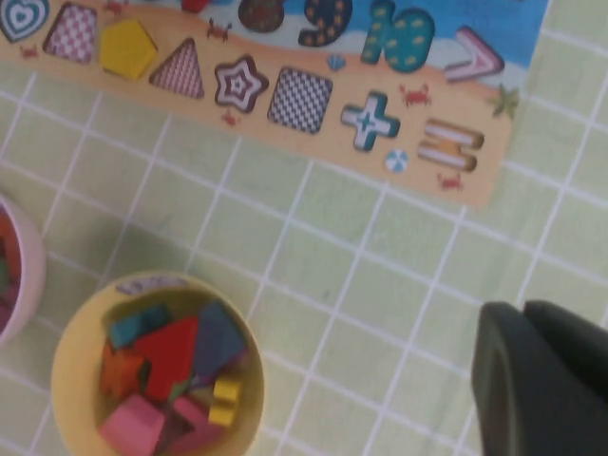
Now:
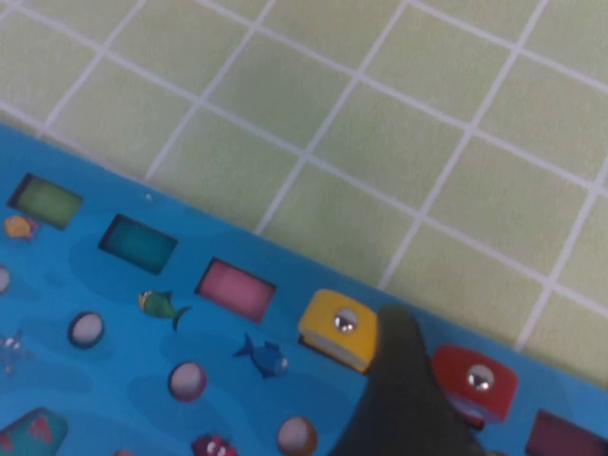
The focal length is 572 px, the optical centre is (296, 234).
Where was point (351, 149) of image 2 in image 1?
out of view
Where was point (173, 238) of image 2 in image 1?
out of view
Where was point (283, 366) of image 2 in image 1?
out of view
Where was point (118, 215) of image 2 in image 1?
out of view
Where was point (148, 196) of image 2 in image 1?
out of view
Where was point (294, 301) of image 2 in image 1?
out of view
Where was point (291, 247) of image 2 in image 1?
out of view
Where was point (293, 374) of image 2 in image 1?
out of view
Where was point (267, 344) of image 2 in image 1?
out of view
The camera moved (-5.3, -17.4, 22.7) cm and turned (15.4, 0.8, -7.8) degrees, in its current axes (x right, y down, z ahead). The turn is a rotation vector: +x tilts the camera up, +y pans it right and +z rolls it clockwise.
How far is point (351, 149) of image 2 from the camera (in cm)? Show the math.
Same point in image 1: out of view, so can't triangulate
Estimated depth ≈ 20.9 cm
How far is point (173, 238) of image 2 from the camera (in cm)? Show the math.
Same point in image 1: out of view, so can't triangulate
Estimated depth ≈ 19.6 cm
